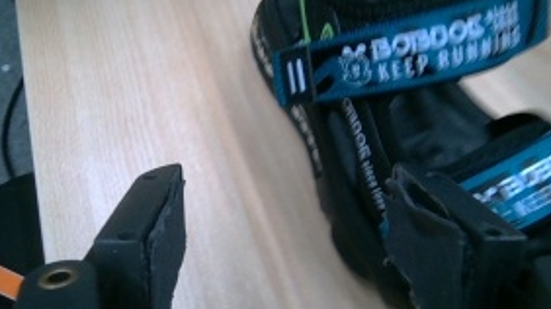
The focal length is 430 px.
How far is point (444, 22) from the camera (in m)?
0.13
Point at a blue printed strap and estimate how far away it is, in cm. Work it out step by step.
Position in the image: (417, 51)
Endpoints: (406, 18), (425, 85)
Size in pixels = √((425 − 406)² + (85 − 18)²) = 70 px
True size ≈ 2.2 cm
Depth = focal length × true size / size in pixels = 430 × 2.2 / 70 = 13.5 cm
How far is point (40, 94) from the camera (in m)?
0.21
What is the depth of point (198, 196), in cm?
18.2
